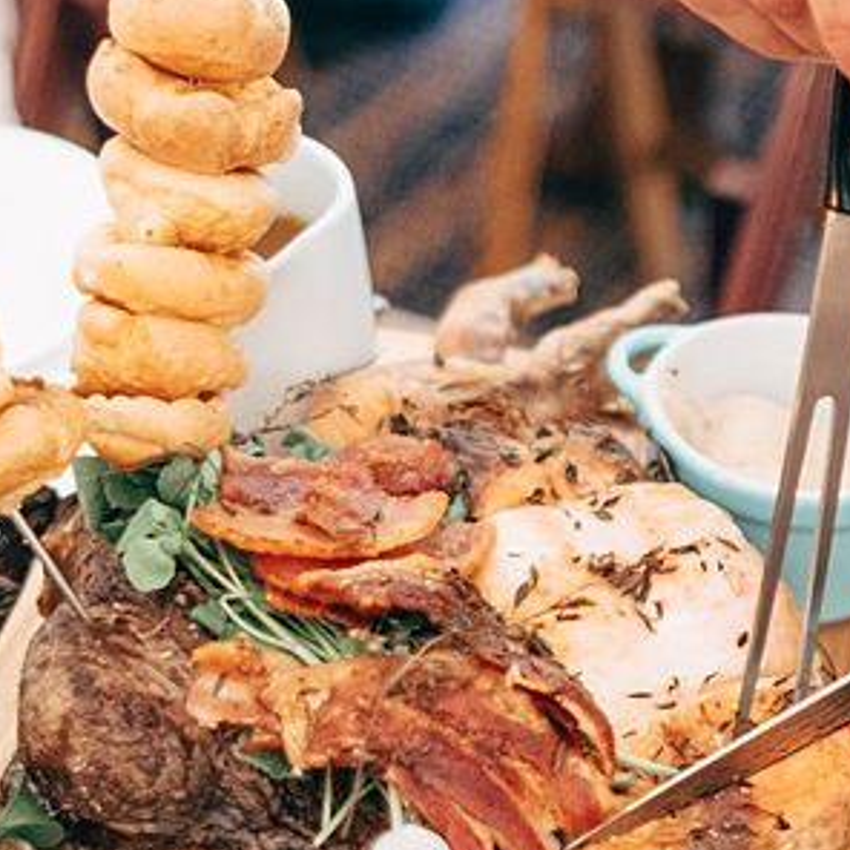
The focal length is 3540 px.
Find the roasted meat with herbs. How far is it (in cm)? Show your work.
Location: (435, 667)
Opposite edges: (21, 727), (788, 624)
Apparent span = √((788 - 21)² + (727 - 624)²) = 774 px
Real span ≈ 22.0 cm
Distance = focal length × real span / apparent span = 3540 × 22.0 / 774 = 100.6 cm
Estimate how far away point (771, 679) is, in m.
1.027
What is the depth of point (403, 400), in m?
1.109
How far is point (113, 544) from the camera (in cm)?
103.5
